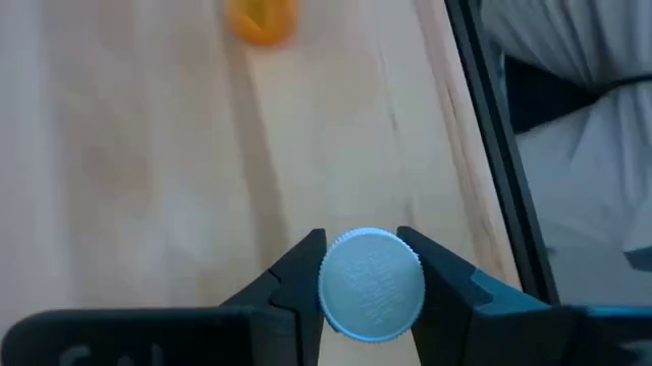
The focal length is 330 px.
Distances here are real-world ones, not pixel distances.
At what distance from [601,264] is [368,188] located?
1.643ft

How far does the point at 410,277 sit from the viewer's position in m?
0.079

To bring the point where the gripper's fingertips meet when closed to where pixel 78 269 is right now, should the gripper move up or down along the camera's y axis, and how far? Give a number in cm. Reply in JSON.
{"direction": "down", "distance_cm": 2.0}

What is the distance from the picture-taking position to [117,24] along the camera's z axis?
0.565ft

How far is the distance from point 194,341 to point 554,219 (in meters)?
0.549

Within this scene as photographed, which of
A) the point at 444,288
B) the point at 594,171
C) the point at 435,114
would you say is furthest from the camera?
the point at 594,171

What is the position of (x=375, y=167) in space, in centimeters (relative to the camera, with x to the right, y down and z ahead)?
(2.5, -1.1, 18.3)

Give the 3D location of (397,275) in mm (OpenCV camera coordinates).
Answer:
(16, 21, 78)

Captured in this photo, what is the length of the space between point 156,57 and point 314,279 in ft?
0.521

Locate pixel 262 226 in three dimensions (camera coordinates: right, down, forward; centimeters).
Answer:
(-3.4, 2.0, 16.9)

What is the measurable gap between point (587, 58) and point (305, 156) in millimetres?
581

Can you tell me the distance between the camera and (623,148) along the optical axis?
1.509ft

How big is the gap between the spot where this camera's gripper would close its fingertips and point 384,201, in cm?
7.5

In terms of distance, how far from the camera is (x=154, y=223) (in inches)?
6.35

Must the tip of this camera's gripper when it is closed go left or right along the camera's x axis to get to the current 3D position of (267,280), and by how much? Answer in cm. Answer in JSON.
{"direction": "left", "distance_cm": 2.3}

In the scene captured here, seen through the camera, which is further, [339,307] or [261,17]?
[261,17]

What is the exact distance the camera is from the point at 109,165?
0.531ft

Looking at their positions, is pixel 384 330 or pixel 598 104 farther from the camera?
pixel 598 104

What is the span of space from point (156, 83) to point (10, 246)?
10.1 centimetres

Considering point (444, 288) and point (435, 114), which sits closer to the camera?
point (444, 288)

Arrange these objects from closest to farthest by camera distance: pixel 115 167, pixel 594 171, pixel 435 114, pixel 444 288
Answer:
pixel 444 288
pixel 115 167
pixel 435 114
pixel 594 171

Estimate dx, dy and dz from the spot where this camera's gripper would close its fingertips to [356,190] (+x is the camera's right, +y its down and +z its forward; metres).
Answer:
(0.004, -0.017, 0.070)

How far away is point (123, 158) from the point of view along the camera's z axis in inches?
6.43

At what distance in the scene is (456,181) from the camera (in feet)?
0.622

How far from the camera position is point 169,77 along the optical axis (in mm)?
172

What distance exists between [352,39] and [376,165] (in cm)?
7.6

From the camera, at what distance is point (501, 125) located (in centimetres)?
19.8
